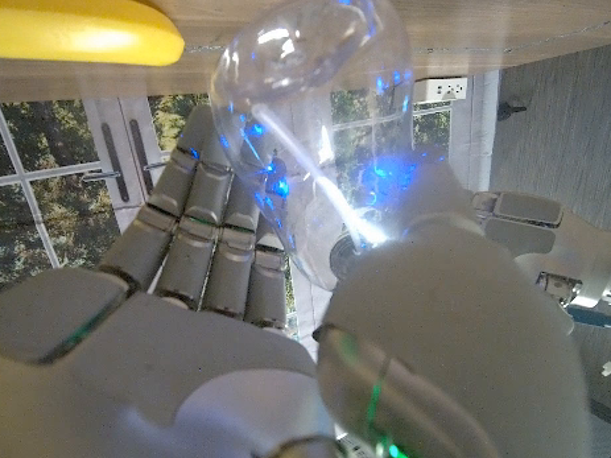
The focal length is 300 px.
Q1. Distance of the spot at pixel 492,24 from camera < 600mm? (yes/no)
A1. yes

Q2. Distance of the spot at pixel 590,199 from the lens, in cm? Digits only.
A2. 155.2

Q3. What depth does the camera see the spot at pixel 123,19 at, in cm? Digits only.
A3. 16.8

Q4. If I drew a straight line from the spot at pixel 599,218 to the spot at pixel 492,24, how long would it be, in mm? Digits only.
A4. 1645

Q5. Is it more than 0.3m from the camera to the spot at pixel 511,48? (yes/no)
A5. yes

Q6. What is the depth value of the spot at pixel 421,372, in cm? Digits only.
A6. 5.1

